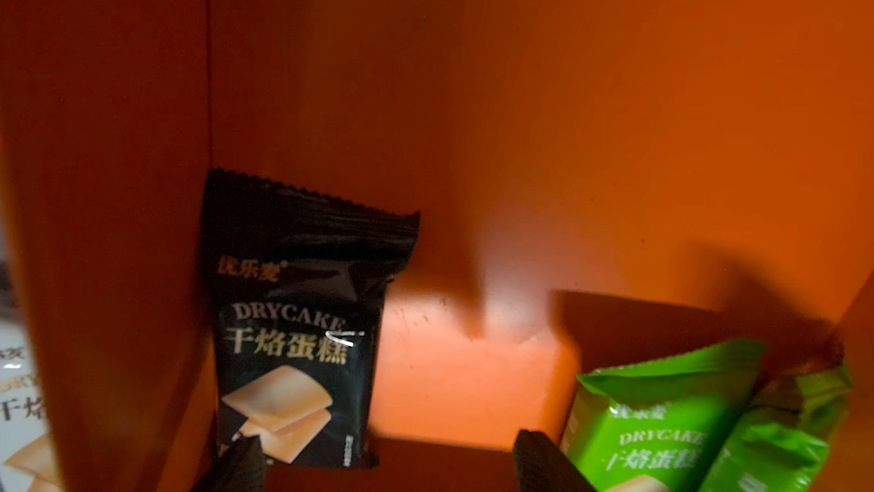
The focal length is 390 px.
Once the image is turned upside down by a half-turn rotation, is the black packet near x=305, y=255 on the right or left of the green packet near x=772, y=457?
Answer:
right
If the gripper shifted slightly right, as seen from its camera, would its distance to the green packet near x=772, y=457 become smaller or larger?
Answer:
smaller
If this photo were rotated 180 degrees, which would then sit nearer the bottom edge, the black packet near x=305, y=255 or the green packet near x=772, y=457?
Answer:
the black packet
